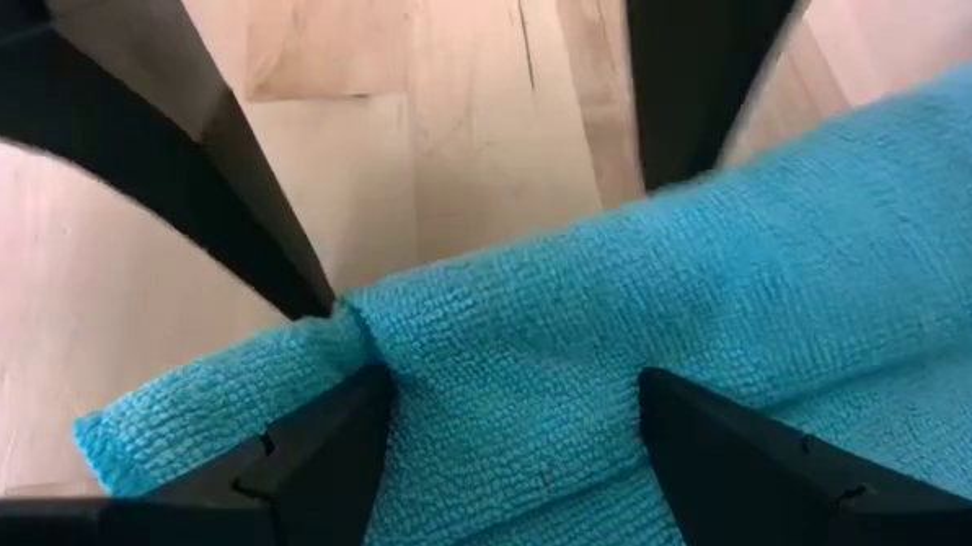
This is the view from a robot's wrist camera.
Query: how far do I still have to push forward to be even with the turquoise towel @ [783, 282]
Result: 1.2cm.
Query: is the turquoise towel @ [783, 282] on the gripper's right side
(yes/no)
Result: Yes
